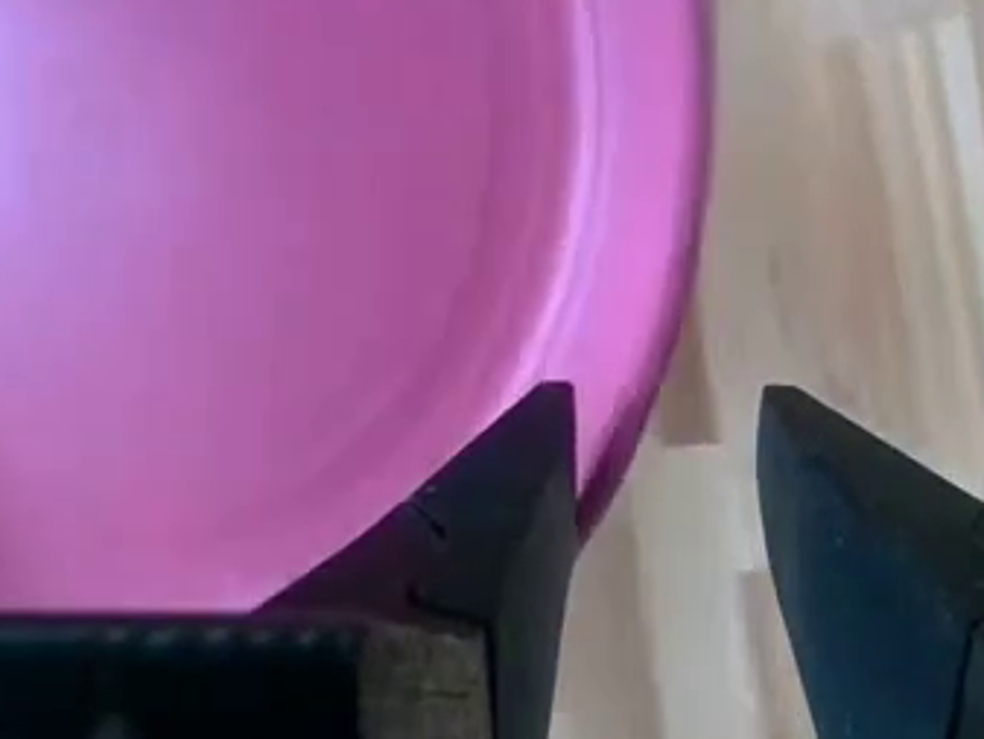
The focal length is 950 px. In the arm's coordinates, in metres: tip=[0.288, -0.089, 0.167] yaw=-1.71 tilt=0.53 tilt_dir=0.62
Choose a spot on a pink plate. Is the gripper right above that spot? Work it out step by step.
Pink plate: pixel (185, 68)
Where the gripper would land: (865, 346)
Offset right in the image ≈ -0.080 m
Offset up in the image ≈ 0.050 m
Image right, in the arm's axes = (cos(yaw), sin(yaw)) = (cos(-1.71), sin(-1.71)) = (-0.139, -0.990)
Image up, in the arm's axes = (-sin(yaw), cos(yaw)) = (0.990, -0.139)
Move = offset right × image right + offset up × image up = -0.080 × (-0.139, -0.990) + 0.050 × (0.990, -0.139) = (0.061, 0.072) m
Goal = tip + move = (0.288, -0.089) + (0.061, 0.072) = (0.349, -0.017) m
Length of the move = √(0.061² + 0.072²) = 0.094 m
Lined up (within 0.02 m)? 0.094 ≥ 0.02, so no
